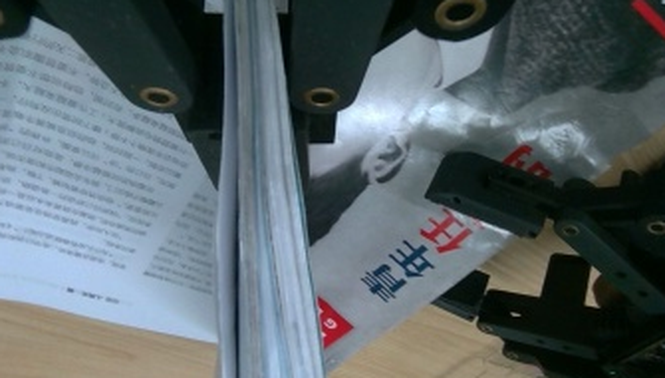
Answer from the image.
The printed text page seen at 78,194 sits 0.160 metres from the camera.
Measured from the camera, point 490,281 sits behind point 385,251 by 0.063 metres.
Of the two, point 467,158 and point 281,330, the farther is point 467,158.
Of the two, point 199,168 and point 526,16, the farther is point 199,168.
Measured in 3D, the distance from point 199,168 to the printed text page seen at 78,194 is 0.047 metres.
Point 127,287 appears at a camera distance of 0.195 metres.
